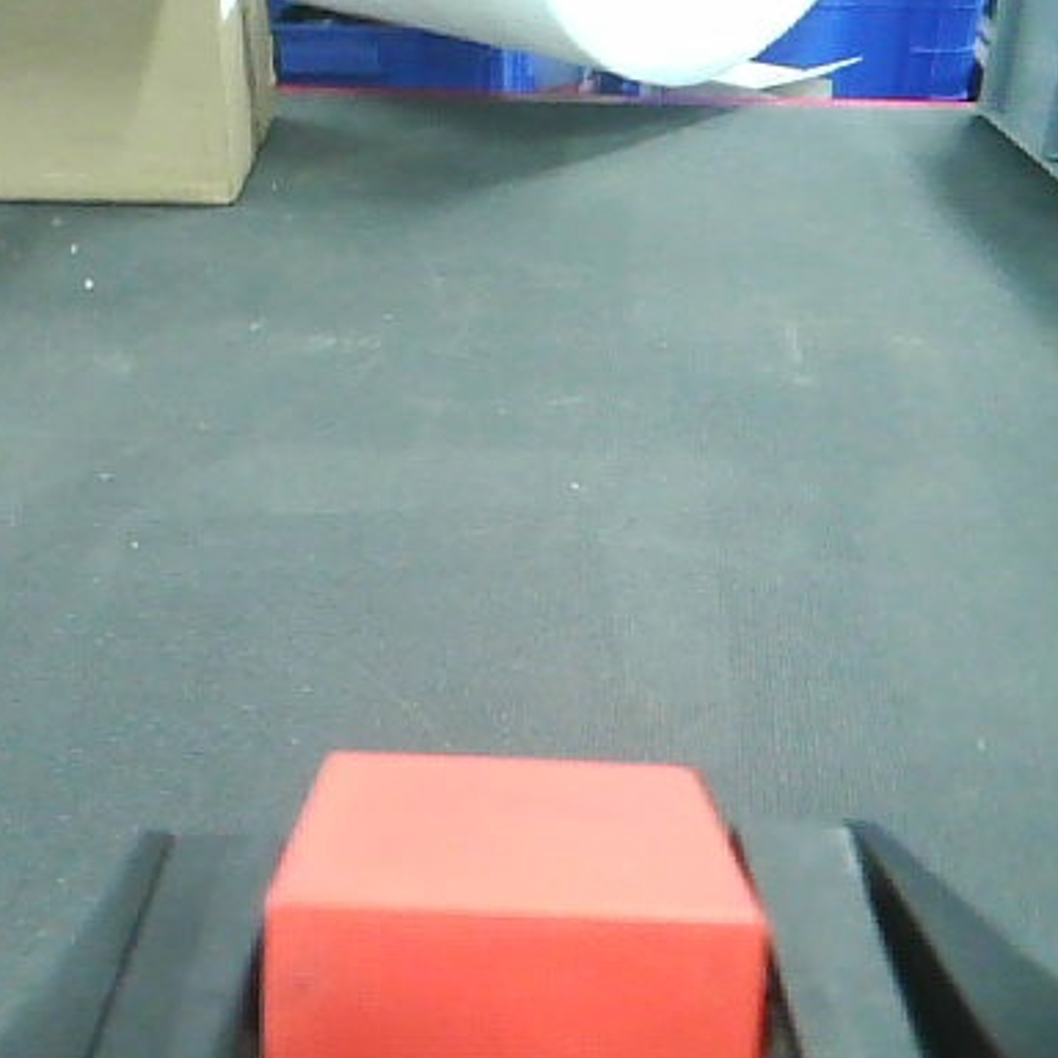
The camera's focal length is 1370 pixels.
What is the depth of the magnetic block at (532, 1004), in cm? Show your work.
Physical span ≈ 3.2 cm
Opposite edges: (263, 1004), (767, 1004)
Span in the image = 767 − 263 = 504 px
Depth = focal length × physical span ÷ span in the image = 1370 × 3.2 ÷ 504 = 8.7 cm
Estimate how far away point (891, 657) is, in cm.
54.6
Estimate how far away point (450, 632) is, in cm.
56.4
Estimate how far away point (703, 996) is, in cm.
8.8
